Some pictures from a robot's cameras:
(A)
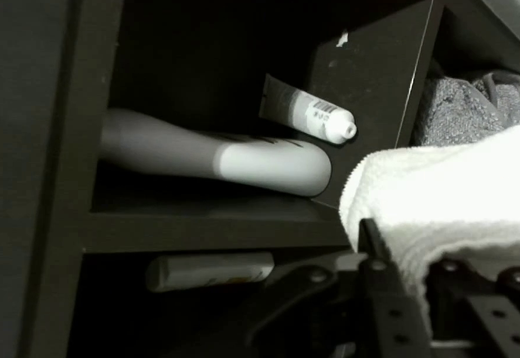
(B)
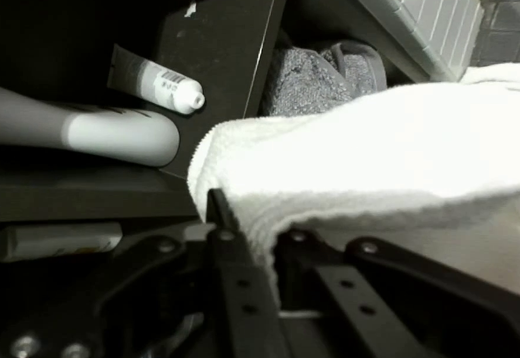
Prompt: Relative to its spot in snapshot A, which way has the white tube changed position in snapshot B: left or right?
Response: left

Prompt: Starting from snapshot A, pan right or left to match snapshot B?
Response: right

